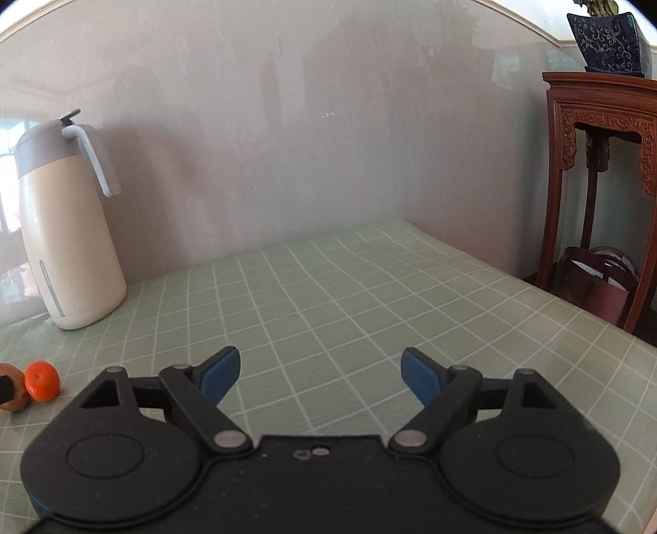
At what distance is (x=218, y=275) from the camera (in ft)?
1.264

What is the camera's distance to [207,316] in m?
0.301

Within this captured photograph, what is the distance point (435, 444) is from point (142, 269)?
485mm

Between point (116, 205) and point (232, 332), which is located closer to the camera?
point (232, 332)

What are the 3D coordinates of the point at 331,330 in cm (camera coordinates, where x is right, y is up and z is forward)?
(0.8, -4.4, 25.8)

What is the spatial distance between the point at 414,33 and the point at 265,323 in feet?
1.902

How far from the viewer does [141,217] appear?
1.307ft

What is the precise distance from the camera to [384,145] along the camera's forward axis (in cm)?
49.5

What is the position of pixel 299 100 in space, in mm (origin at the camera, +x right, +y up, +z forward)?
(-35, 279, 419)

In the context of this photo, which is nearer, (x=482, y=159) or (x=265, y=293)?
(x=265, y=293)

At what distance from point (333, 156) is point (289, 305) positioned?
287mm

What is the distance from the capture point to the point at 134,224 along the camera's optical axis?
0.398 meters

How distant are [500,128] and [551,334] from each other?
1.957 ft

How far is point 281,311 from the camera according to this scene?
29.6 cm

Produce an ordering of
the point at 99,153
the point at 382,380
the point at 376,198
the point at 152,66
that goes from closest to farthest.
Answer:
the point at 382,380 < the point at 99,153 < the point at 152,66 < the point at 376,198

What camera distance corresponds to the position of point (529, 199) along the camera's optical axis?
685 mm

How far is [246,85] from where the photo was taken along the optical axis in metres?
0.384
